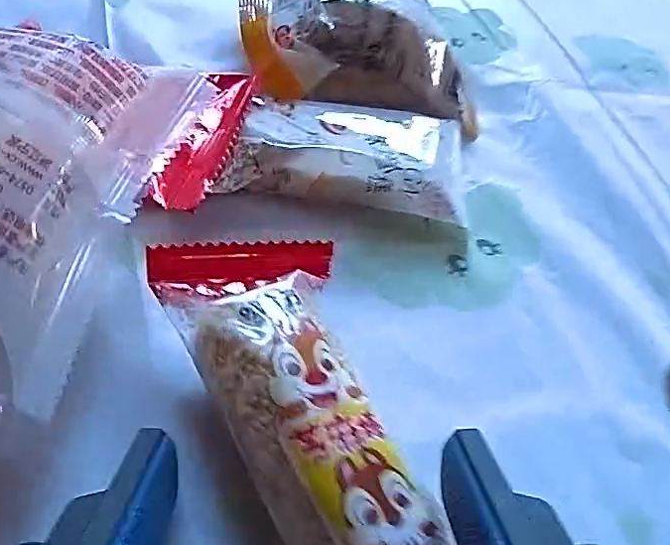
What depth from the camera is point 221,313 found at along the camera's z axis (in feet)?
0.41

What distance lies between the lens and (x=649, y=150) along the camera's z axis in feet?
0.77

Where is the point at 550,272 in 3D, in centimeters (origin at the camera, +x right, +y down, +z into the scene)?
(6.7, 0.0, 18.2)

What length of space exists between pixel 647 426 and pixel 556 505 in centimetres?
4.2

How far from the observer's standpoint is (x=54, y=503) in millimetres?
116

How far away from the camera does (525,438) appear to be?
5.78 inches

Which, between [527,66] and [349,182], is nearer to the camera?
[349,182]

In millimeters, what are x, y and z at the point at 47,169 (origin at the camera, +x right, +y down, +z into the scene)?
(-59, -21, 114)

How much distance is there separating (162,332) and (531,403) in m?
0.10

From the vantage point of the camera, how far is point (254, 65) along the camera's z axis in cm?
19.6

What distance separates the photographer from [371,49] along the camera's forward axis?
0.20 metres

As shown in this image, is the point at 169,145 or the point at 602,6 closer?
the point at 169,145

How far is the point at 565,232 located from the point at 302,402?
0.395 feet

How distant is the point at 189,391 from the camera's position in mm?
139

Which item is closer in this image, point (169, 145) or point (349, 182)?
point (169, 145)

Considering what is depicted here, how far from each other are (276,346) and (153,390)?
3.7 centimetres

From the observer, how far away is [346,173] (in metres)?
0.17

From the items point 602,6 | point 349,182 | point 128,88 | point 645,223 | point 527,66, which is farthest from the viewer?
point 602,6

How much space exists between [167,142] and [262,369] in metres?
0.06

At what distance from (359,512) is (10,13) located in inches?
9.18

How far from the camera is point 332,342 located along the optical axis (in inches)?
5.03

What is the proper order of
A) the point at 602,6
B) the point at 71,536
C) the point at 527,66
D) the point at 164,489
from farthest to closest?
the point at 602,6, the point at 527,66, the point at 164,489, the point at 71,536

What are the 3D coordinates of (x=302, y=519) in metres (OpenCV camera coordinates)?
(-0.006, 0.046, 0.108)
